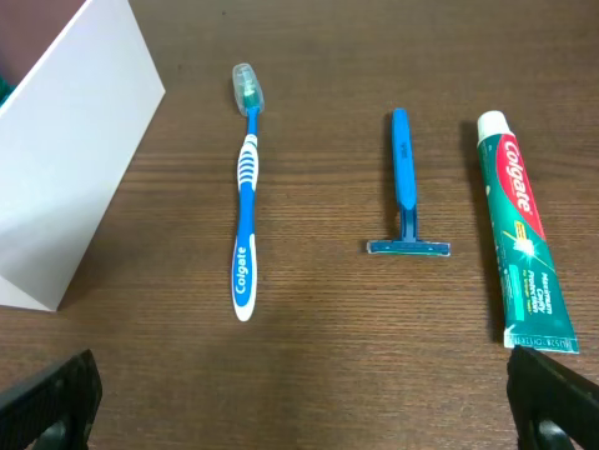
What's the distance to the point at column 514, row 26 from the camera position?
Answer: 0.338 m
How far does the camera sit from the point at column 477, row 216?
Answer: 0.235 m
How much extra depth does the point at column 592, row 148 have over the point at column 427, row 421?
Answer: 0.080 m
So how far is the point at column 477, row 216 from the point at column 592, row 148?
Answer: 0.097 m
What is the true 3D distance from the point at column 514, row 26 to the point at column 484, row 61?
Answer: 0.058 m
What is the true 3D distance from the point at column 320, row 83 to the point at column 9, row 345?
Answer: 0.266 m
